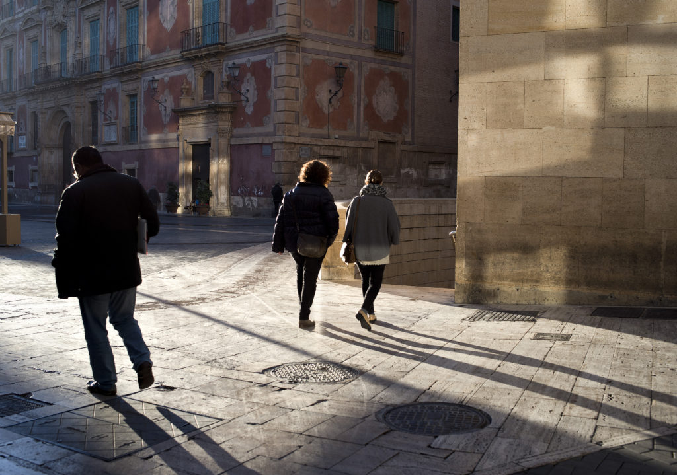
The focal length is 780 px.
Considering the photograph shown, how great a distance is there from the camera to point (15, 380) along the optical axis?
18.4ft

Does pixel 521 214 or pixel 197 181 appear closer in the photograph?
pixel 521 214

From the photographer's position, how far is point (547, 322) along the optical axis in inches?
319

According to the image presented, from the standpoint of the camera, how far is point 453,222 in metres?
15.6

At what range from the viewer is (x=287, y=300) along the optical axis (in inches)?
383

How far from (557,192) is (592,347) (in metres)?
2.80

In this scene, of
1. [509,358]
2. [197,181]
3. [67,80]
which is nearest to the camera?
[509,358]

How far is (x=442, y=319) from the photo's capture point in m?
8.37

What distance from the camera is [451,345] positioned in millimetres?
6891

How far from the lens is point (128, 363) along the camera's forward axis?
6180 mm

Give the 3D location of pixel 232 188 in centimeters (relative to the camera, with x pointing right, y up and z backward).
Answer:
(-415, 192, -3036)

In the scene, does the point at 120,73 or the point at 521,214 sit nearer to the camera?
the point at 521,214

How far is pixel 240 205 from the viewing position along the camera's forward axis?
30.0 meters

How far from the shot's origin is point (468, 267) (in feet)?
31.4

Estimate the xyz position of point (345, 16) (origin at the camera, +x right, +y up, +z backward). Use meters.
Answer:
(0.26, 8.24, -28.92)

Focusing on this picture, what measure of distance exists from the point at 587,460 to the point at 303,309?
13.3ft

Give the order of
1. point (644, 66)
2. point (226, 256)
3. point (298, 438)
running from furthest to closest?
1. point (226, 256)
2. point (644, 66)
3. point (298, 438)

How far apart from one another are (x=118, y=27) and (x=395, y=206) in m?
27.8

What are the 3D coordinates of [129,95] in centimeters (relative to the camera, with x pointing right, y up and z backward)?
(-977, 666, -3631)

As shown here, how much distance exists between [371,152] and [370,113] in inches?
58.5

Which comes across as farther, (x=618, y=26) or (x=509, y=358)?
(x=618, y=26)

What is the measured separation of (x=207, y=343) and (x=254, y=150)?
22507 millimetres

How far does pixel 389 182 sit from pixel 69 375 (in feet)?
82.2
